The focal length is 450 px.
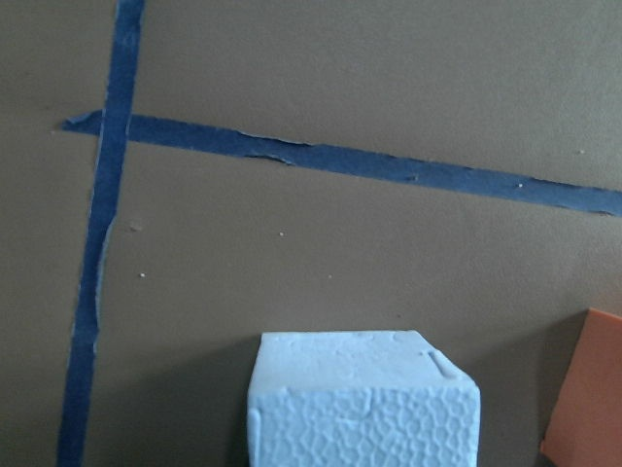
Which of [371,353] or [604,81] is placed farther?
[604,81]

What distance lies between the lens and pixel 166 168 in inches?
6.56

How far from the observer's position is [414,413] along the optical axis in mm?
113

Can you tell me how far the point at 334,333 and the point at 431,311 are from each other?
0.126 ft

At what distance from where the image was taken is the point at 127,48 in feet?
0.538

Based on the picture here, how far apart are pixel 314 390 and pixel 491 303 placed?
0.093 m

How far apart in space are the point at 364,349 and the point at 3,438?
14.0 centimetres

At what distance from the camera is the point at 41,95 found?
16.3 cm

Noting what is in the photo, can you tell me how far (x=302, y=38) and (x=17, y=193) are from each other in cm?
11.9

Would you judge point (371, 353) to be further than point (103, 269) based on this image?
No

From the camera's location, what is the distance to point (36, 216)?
0.541ft

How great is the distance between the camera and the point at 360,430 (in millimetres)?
113

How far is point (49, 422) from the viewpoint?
0.169 metres

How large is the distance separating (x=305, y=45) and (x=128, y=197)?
87mm

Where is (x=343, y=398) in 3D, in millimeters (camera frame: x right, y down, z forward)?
(8, 42, 113)

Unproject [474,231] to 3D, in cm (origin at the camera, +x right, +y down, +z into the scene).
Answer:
(6.3, 0.0, 17.4)

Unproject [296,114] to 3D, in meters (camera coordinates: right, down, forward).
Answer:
(-0.006, -0.044, 0.168)

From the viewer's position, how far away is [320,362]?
136 mm

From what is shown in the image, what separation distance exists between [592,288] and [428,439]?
0.352ft

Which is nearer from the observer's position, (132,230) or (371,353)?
(371,353)

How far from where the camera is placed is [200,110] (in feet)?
0.546
